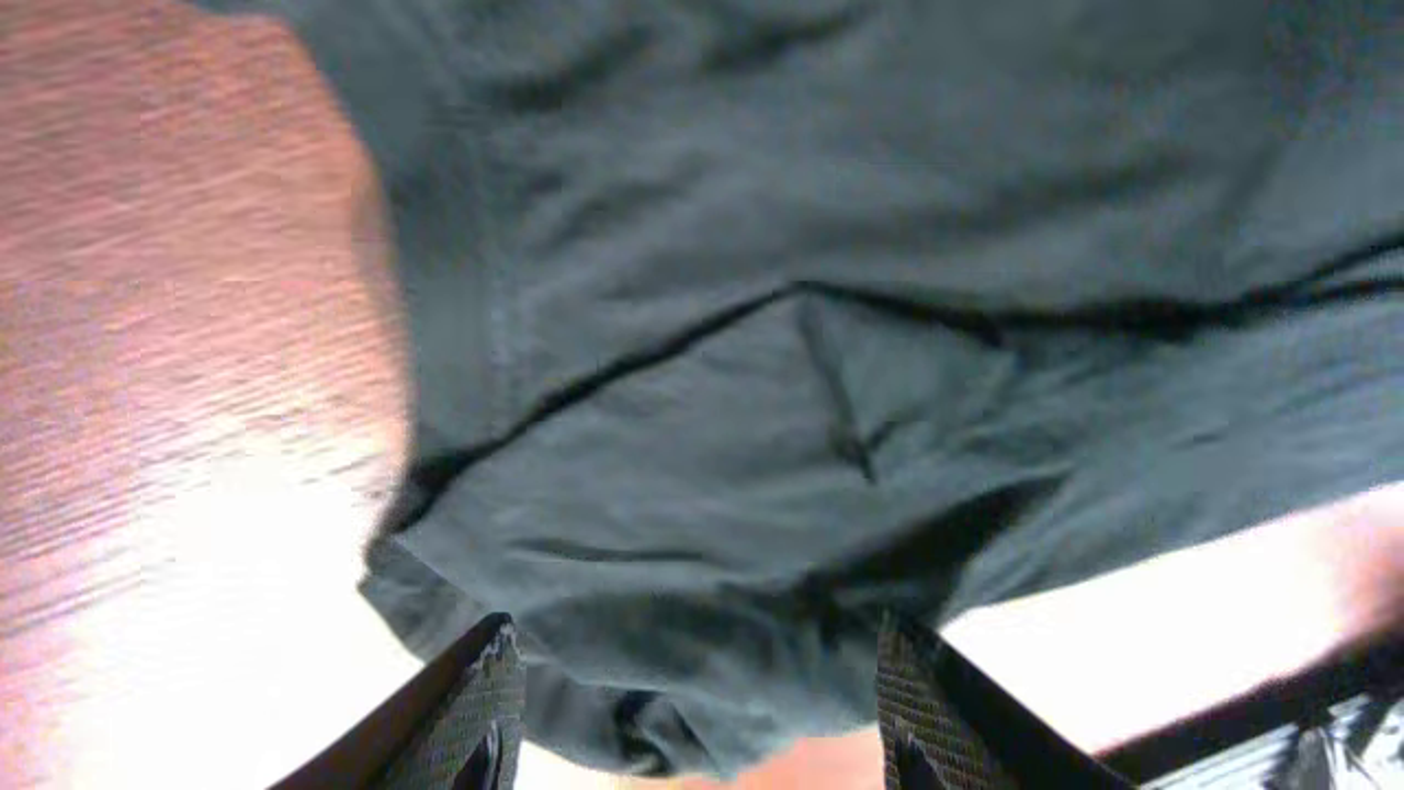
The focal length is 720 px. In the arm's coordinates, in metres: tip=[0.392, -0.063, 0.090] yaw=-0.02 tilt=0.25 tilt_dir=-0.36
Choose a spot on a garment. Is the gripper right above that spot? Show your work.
Garment: pixel (900, 284)
Where the gripper would land: (607, 330)
Gap right in the picture ≈ 0.080 m
Gap up in the picture ≈ 0.006 m
Picture right, in the arm's axes = (cos(yaw), sin(yaw)) = (cos(-0.02), sin(-0.02)) = (1.000, -0.020)
Picture up, in the arm's axes = (-sin(yaw), cos(yaw)) = (0.020, 1.000)
Move = gap right × picture right + gap up × picture up = 0.080 × (1.000, -0.020) + 0.006 × (0.020, 1.000) = (0.080, 0.004) m
Target = tip + move = (0.392, -0.063) + (0.080, 0.004) = (0.472, -0.059) m
Length of the move = √(0.080² + 0.004²) = 0.080 m
Lined up (within 0.02 m)? 0.080 ≥ 0.02, so no
